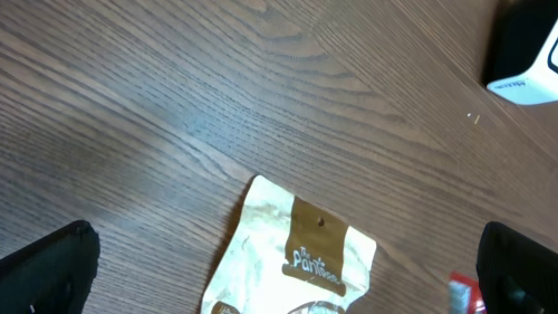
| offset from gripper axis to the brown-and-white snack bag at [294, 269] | right 9 mm / down 173 mm |
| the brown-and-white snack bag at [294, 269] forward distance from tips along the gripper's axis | 139 mm |
